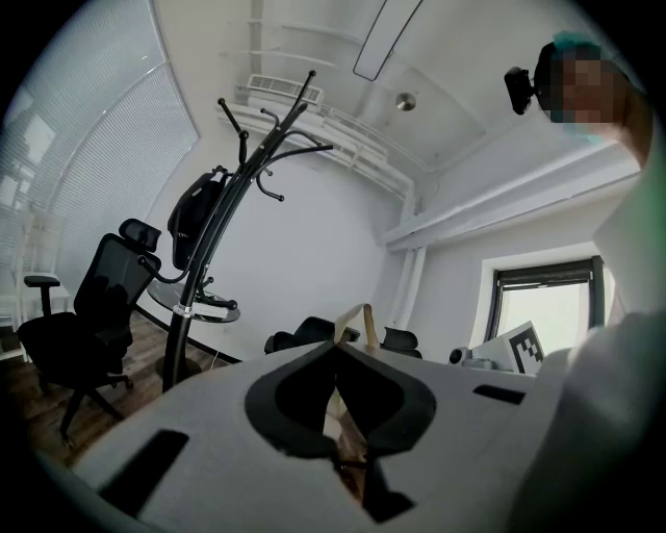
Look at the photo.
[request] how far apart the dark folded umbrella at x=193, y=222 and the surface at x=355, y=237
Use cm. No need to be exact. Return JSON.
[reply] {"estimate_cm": 176}
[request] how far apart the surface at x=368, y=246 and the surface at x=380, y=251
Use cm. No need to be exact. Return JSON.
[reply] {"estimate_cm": 18}
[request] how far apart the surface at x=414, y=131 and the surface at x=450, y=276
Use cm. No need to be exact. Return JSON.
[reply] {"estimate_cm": 180}
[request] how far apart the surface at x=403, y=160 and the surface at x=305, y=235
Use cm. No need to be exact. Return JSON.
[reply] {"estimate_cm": 165}
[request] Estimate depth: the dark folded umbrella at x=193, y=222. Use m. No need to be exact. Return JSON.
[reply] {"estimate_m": 0.37}
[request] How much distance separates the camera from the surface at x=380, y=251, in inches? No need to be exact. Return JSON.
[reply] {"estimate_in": 80}
